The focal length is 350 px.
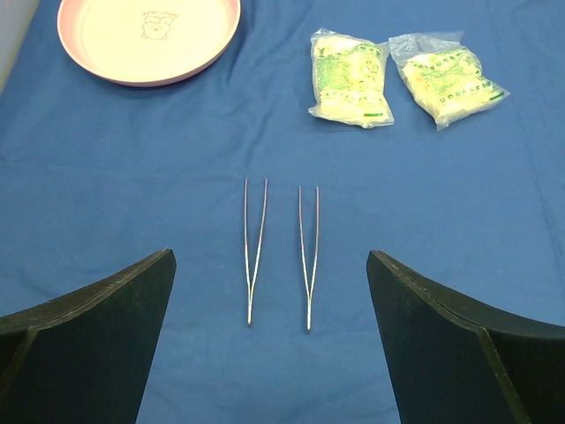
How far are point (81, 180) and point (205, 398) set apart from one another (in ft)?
0.77

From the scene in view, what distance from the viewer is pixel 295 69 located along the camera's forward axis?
0.39 meters

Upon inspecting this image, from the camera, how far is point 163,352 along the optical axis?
0.935 feet

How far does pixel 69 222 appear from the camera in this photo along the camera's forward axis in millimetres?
323

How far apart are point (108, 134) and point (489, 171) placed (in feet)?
1.29

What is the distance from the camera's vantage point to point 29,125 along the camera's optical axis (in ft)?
1.18

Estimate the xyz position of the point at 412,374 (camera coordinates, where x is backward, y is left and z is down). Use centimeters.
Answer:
(-10.0, -3.7, 4.6)

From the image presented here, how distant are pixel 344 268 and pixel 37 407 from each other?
0.865 feet

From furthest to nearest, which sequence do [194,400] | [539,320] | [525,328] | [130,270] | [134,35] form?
1. [134,35]
2. [539,320]
3. [194,400]
4. [130,270]
5. [525,328]

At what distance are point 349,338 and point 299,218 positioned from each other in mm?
114

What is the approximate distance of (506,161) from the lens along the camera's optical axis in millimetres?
352

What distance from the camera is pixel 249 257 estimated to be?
31.3 cm

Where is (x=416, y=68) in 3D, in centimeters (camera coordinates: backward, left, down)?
(-36.9, -14.1, -15.9)

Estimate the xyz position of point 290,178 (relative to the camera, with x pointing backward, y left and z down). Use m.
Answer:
(-0.341, -0.006, -0.037)

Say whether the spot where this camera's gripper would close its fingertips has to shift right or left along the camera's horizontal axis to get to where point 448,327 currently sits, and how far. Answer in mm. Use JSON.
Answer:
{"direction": "right", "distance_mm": 43}

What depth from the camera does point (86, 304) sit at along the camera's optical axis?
0.09m

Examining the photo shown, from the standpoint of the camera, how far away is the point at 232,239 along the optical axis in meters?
0.32

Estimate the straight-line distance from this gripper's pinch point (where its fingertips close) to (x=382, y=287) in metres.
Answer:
0.05

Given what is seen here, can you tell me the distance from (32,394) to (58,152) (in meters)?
0.35

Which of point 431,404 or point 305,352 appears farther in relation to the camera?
point 305,352

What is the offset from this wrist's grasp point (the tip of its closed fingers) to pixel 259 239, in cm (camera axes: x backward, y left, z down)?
(-16.9, 1.6, 0.3)

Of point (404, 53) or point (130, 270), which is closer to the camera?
point (130, 270)

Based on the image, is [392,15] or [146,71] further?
[392,15]

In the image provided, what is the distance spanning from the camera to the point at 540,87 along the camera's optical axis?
1.265ft

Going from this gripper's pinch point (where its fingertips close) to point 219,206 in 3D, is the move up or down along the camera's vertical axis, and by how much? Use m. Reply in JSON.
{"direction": "up", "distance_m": 0.028}

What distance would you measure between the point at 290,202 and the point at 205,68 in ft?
0.61

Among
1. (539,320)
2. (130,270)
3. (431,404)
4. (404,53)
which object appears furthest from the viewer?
(404,53)
